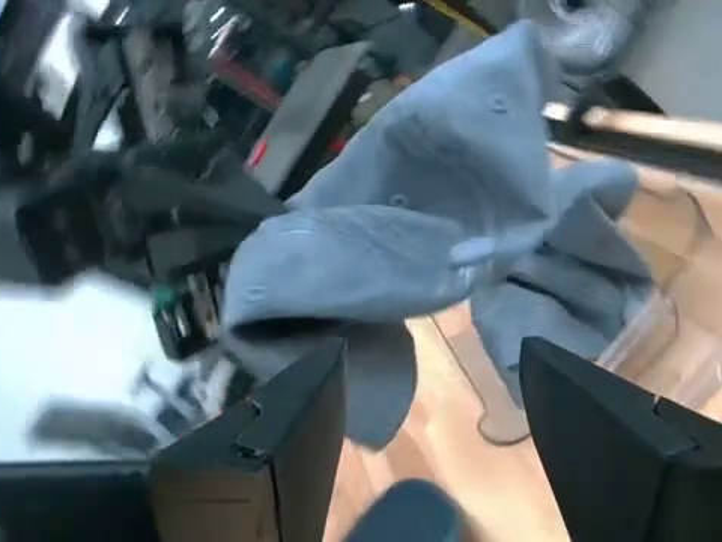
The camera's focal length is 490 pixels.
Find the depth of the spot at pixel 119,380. 2913 mm
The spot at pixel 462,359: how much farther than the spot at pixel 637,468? 421 mm
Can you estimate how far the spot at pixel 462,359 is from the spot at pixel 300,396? 428 mm
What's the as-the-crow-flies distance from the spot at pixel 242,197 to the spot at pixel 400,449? 352 mm
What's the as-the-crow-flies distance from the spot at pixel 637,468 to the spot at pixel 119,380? 3247 mm
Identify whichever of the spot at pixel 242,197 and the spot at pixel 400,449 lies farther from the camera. the spot at pixel 400,449
